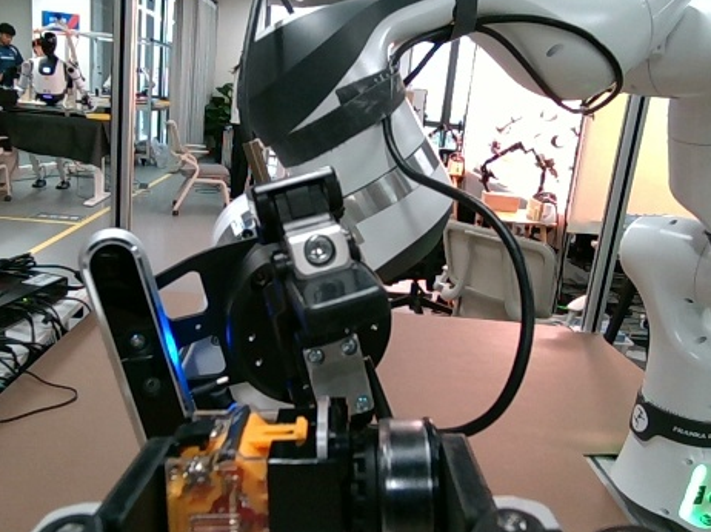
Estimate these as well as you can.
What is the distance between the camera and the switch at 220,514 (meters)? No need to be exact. 0.14 meters
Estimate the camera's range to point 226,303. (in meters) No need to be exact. 0.27 meters
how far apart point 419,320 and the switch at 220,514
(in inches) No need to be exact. 54 inches
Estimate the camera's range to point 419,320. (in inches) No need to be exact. 59 inches
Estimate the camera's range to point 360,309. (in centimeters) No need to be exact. 23 centimeters
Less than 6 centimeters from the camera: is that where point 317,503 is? no
